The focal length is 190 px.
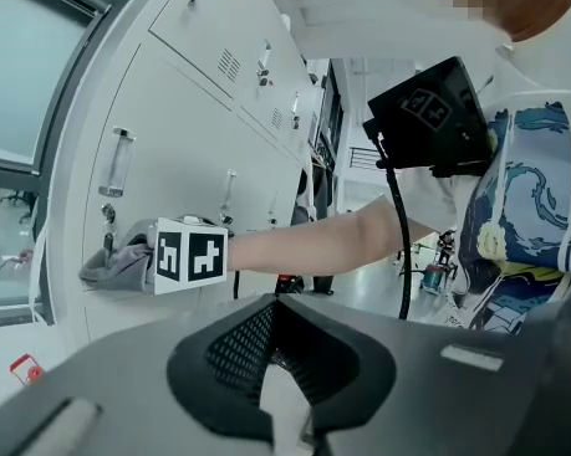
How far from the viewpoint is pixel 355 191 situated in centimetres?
654.3

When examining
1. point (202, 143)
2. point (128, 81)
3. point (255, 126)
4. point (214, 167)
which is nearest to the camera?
point (128, 81)

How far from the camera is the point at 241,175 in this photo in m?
0.52

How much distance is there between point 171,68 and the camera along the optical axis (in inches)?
9.25

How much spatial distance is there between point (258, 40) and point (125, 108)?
1.484ft

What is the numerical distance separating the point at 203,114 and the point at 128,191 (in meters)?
0.22

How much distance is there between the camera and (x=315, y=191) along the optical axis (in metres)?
1.75

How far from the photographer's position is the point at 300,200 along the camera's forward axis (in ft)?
5.10

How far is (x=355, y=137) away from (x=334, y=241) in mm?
7162

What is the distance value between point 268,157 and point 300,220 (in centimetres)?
84.3

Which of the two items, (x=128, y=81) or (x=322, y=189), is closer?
(x=128, y=81)

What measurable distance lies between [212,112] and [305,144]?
0.66 meters

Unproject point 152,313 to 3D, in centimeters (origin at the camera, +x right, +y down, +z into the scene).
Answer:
(-28.6, 19.6, 34.5)

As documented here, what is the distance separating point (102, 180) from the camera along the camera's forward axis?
207mm

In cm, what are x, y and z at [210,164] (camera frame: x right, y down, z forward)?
(-17.4, -14.6, 40.0)

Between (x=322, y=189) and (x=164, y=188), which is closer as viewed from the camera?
(x=164, y=188)

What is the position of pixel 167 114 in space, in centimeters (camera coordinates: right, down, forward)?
(-21.6, -20.3, 26.8)

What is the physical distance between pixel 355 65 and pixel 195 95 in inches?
226.36

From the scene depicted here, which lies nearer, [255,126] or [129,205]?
[129,205]

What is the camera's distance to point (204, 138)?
362 millimetres

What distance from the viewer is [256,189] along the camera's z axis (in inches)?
24.00

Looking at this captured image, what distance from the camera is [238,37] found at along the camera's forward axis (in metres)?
0.33

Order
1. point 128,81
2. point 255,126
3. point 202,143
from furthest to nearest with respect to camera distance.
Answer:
1. point 255,126
2. point 202,143
3. point 128,81
